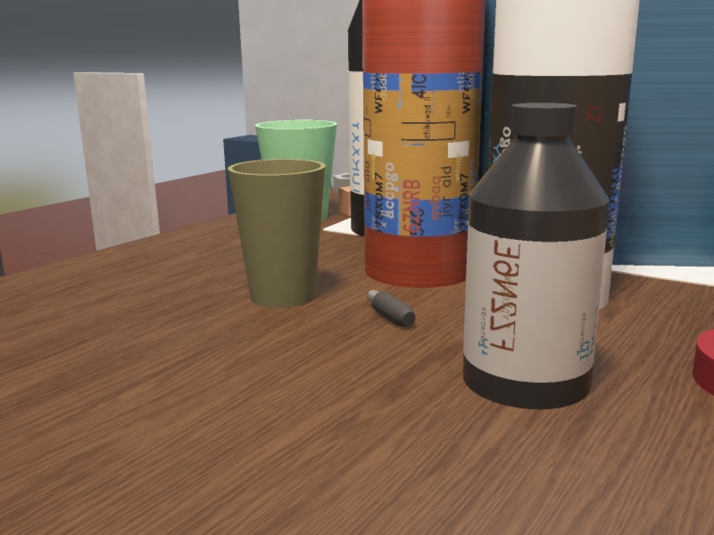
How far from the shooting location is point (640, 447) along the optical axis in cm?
31.6

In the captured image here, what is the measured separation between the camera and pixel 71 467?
0.306 metres

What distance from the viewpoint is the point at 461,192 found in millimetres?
512

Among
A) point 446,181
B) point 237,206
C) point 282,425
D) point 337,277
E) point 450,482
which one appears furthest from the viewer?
point 337,277

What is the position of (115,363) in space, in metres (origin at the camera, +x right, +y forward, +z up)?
(-0.140, 0.406, -0.056)

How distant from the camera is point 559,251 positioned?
1.062 feet

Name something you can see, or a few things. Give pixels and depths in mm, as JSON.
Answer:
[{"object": "cup", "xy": [279, 227], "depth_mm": 463}]

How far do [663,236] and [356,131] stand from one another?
27.6cm

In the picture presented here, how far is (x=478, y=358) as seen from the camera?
0.358 metres

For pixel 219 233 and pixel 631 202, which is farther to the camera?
pixel 219 233

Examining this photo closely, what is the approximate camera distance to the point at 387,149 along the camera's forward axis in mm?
502

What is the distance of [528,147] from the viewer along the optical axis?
13.03 inches

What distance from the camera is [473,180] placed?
52.0 cm

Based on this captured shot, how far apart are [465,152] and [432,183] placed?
3.3cm

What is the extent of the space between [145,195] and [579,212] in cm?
296.6

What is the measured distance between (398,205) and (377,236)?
33 millimetres

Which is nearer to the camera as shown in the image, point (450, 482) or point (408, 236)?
point (450, 482)

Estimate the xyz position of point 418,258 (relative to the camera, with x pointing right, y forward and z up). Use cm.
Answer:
(4.5, 51.8, 0.7)
